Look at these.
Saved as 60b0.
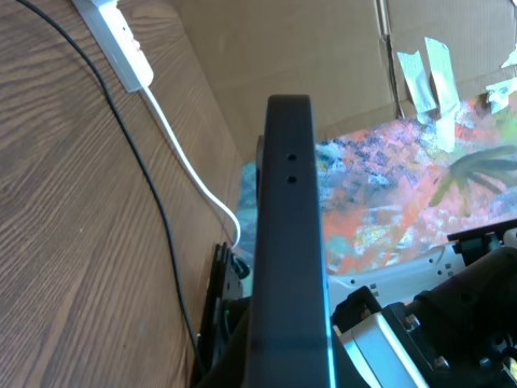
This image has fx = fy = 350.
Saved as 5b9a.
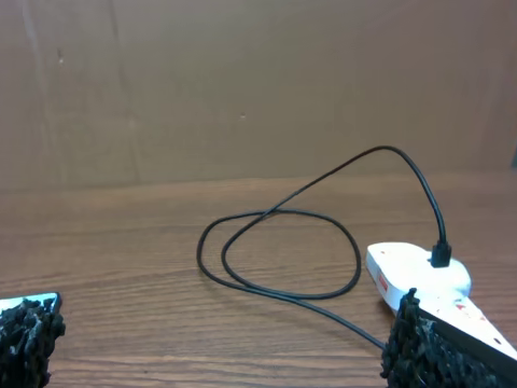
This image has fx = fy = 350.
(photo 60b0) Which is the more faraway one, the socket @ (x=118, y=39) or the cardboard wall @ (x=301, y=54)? cardboard wall
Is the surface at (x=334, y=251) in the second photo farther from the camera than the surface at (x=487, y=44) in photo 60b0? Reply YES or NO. NO.
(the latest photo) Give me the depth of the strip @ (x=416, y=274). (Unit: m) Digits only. 0.313
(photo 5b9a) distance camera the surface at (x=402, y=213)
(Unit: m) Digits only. 0.524
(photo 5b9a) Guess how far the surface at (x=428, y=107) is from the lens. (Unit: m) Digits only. 0.619
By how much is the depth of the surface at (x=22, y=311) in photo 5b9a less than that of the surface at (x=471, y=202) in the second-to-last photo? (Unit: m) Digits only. 0.991
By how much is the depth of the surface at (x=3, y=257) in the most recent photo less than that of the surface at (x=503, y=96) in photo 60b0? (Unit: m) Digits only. 0.446
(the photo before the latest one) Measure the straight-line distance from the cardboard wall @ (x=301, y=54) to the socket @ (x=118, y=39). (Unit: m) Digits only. 0.496
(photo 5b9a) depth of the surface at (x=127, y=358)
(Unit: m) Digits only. 0.294
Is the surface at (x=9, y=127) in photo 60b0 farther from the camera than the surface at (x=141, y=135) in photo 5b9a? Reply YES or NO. NO.
